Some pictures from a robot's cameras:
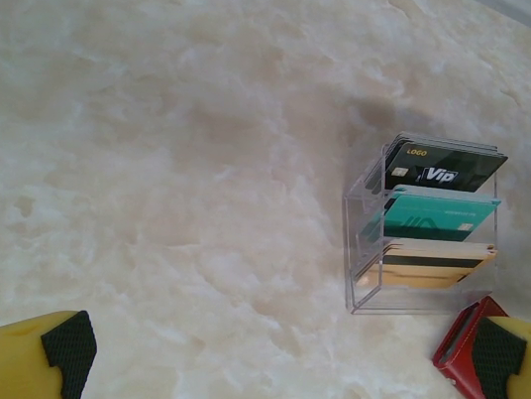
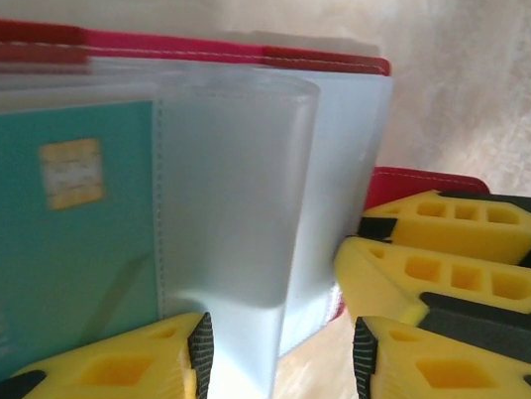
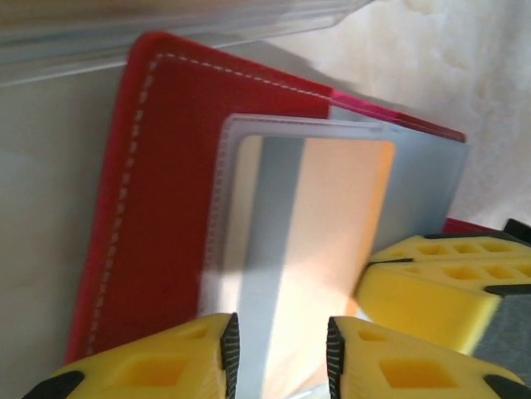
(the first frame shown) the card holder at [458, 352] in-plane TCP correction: 0.14 m to the right, then 0.17 m down
